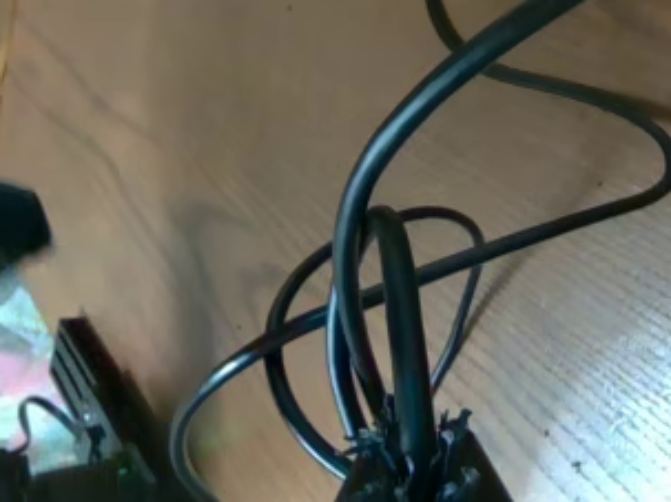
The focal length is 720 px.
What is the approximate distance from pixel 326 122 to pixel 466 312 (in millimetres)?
144

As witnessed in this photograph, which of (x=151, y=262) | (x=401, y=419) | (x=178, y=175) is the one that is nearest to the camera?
(x=401, y=419)

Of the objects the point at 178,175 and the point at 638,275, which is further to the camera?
the point at 178,175

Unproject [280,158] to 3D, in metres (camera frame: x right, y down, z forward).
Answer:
(-0.033, -0.057, 0.440)

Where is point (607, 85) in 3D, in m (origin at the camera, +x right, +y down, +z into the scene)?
(0.105, -0.064, 0.266)

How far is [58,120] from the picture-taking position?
2.445 ft

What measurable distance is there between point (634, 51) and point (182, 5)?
14.72 inches

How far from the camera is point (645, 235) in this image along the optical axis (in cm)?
25.6

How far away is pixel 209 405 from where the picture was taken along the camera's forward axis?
1.666ft

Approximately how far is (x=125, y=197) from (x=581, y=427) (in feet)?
1.476

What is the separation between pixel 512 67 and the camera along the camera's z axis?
11.86 inches

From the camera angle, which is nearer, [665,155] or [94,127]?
[665,155]

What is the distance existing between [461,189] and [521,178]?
3.4 cm

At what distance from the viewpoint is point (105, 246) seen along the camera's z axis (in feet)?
2.140

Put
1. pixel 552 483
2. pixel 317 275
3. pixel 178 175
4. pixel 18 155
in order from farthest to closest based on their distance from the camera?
1. pixel 18 155
2. pixel 178 175
3. pixel 317 275
4. pixel 552 483

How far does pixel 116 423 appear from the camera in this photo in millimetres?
570

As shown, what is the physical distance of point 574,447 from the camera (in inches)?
11.02

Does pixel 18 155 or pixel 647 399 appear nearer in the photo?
pixel 647 399

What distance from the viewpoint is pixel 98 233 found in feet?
2.185

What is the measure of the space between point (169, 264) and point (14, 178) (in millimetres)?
408

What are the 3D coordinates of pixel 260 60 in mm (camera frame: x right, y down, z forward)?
(-46, -120, 455)

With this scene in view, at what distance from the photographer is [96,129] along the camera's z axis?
0.670 metres

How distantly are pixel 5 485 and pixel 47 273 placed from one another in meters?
0.330
